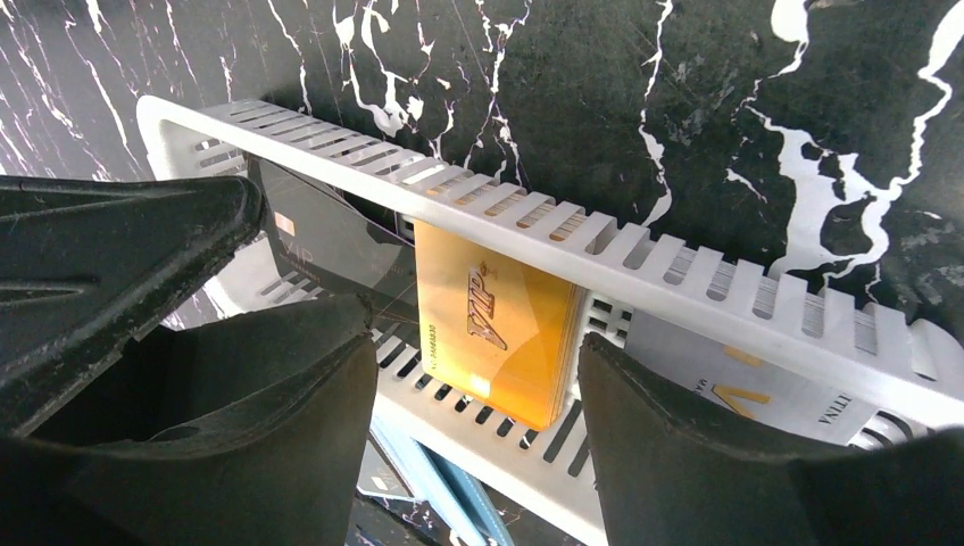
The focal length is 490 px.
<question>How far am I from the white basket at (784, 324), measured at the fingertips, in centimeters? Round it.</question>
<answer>8 centimeters.</answer>
